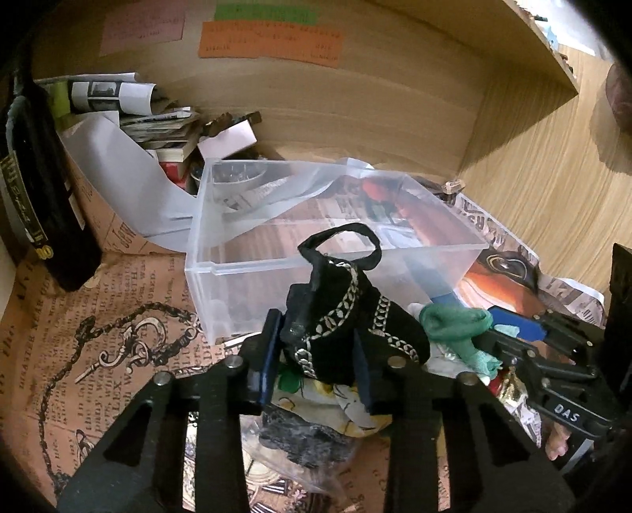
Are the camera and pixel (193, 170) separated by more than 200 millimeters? yes
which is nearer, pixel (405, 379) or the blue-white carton I can't answer that: there isn't a blue-white carton in the photo.
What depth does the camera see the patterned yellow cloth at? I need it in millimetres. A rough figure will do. around 95 millimeters
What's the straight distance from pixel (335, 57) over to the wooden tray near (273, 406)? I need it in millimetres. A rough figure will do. There isn't a wooden tray in this view.
